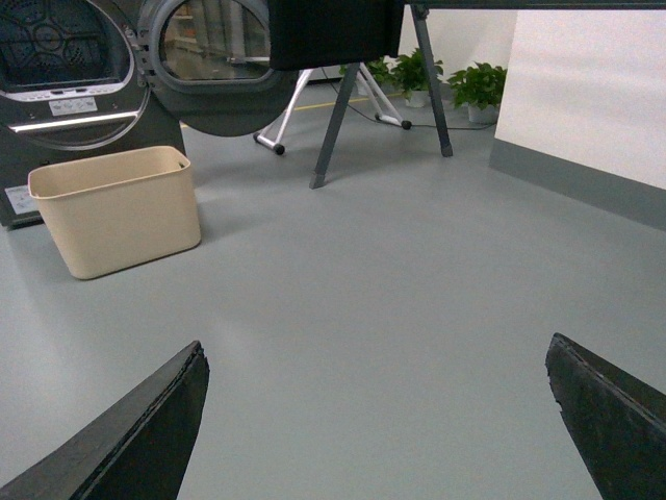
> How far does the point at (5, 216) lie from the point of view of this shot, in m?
About 1.242 m.
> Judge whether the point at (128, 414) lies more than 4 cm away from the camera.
yep
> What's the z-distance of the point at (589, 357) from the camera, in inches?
It's roughly 3.5 in from the lens.
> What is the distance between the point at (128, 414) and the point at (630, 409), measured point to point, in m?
About 0.091 m.
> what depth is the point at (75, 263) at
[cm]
The point at (75, 263) sits about 102.6 cm away.
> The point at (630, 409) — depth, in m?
It's about 0.074 m away.
